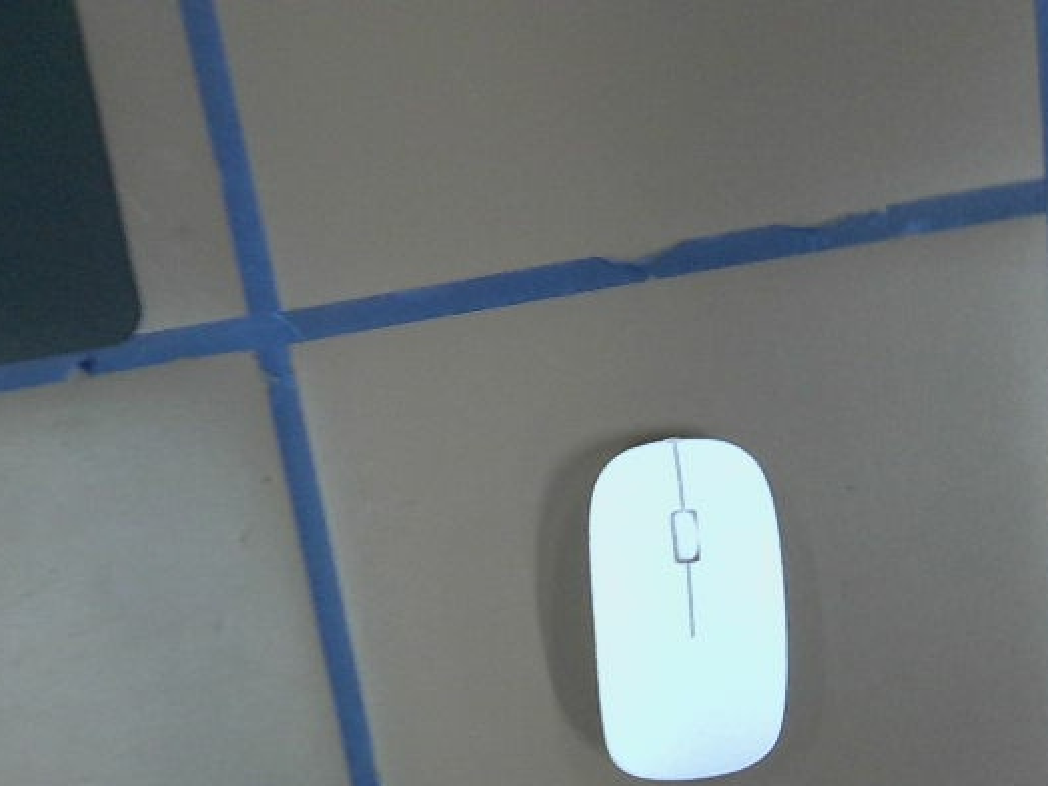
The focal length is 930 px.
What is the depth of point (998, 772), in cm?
32.1
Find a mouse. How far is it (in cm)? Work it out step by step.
Location: (686, 536)
Endpoints: (680, 439), (698, 778)
Apparent size = √((698 - 680)² + (778 - 439)²) = 339 px
True size ≈ 11.4 cm
Distance = focal length × true size / apparent size = 930 × 11.4 / 339 = 31.3 cm
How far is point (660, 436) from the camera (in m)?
0.29
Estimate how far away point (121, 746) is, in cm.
32.1
